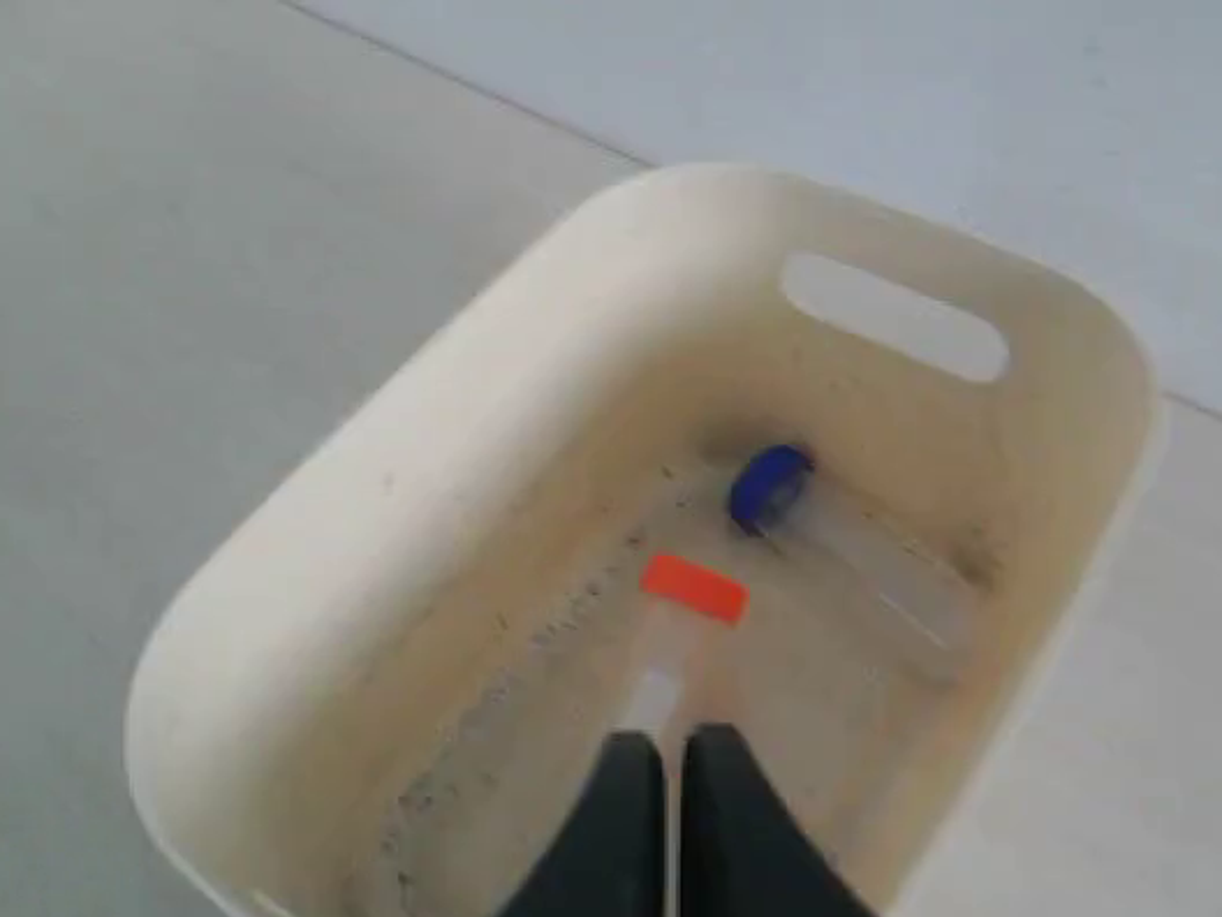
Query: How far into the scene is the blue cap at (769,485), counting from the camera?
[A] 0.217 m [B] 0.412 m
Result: B
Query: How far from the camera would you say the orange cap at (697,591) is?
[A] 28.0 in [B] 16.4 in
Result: B
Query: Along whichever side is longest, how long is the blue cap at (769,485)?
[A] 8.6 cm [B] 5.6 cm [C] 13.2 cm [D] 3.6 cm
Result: D
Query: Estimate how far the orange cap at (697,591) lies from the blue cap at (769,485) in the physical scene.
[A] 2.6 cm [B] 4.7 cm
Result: B
